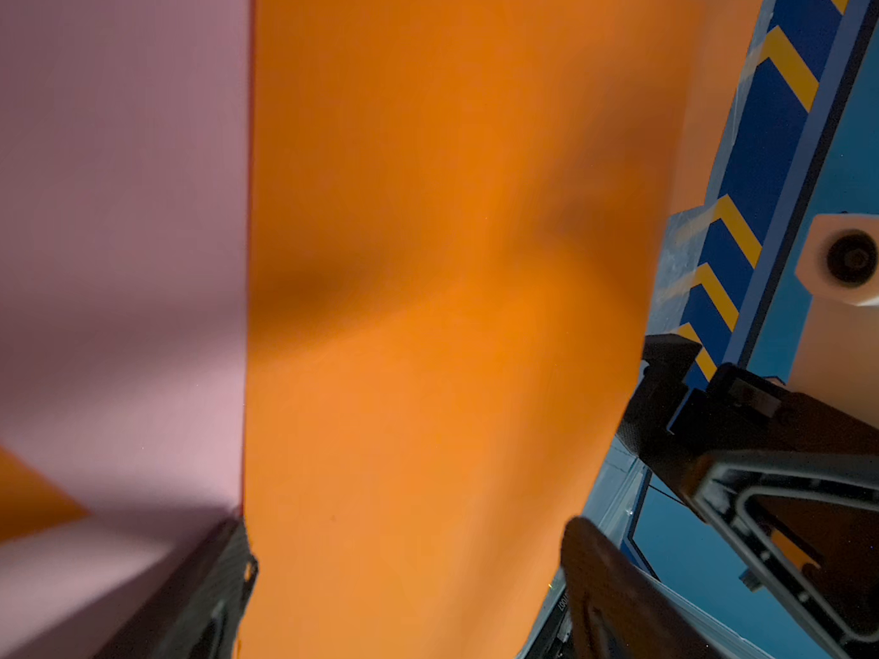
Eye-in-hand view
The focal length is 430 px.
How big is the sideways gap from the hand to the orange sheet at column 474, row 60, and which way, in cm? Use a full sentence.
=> The left-right offset of the orange sheet at column 474, row 60 with respect to the end effector is 1.5 cm to the right.
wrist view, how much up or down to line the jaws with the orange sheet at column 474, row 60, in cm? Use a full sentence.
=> The tool-frame vertical offset from the gripper line to the orange sheet at column 474, row 60 comes out to 9.0 cm up.
